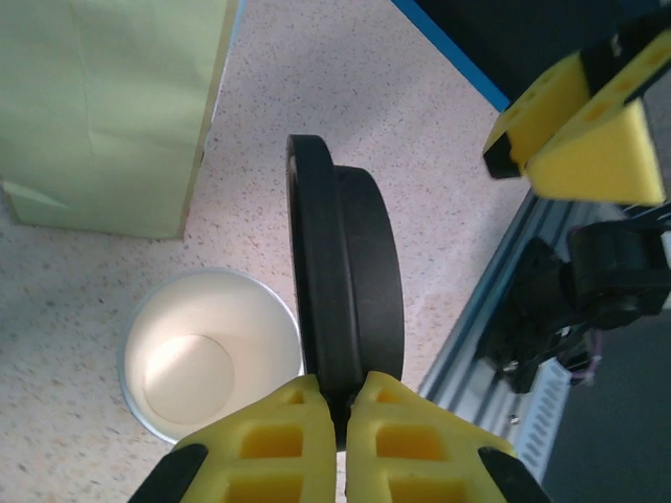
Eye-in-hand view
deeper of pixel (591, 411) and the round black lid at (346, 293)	Pixel (591, 411)
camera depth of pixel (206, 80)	176 mm
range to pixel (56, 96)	175 mm
